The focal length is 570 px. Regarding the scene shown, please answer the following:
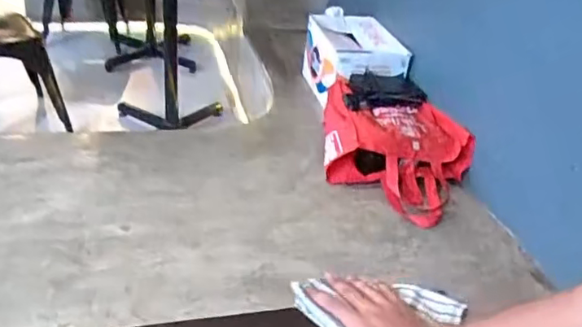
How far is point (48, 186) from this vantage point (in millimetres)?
1461

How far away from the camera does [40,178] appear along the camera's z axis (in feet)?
4.933

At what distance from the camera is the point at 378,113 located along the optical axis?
5.698 feet

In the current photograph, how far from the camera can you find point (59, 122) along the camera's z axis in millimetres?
2464

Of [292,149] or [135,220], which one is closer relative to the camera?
[135,220]

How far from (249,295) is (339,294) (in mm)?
527

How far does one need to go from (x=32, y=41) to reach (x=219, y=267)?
1629 mm

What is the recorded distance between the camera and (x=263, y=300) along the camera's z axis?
1.186m

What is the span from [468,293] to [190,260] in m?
0.619

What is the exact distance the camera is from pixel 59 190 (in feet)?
4.742

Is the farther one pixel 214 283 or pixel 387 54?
pixel 387 54

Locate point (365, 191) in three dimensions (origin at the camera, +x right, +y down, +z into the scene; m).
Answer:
(0.196, 0.074, 1.509)

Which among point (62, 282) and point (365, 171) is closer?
point (62, 282)

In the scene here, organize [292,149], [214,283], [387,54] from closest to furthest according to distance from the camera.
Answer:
[214,283]
[292,149]
[387,54]

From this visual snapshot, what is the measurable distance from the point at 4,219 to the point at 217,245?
0.481 metres

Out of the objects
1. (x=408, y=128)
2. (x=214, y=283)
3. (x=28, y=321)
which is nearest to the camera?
(x=28, y=321)

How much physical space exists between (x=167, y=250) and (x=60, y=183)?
41.1 cm

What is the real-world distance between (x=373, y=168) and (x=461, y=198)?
0.245 m

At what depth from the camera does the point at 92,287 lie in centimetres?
116.3

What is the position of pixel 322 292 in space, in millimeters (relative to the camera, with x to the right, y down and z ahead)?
(39, 158, 704)

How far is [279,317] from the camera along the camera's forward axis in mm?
675

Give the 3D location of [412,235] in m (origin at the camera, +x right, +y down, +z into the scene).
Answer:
(0.300, 0.178, 1.412)

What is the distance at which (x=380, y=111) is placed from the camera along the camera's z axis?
68.94 inches
